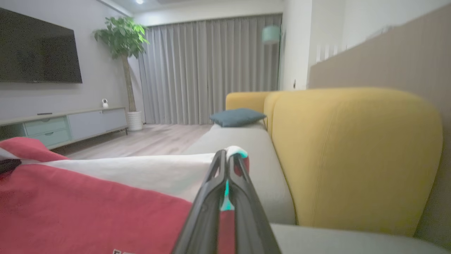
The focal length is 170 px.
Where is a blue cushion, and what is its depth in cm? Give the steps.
Location: (238, 117)
Edges: (213, 121), (262, 113)
Apparent size = √((262 − 213)² + (121 − 113)²) = 50 px
Actual size ≈ 50.4 cm
Depth = focal length × actual size / apparent size = 170 × 50.4 / 50 = 171.4 cm
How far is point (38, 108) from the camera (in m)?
1.979
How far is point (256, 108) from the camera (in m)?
2.742
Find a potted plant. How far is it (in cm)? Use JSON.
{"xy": [122, 34], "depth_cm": 285.4}
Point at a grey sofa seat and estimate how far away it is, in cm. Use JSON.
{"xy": [251, 138], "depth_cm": 123.7}
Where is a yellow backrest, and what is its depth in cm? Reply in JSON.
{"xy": [357, 135], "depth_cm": 40.8}
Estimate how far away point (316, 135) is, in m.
0.473
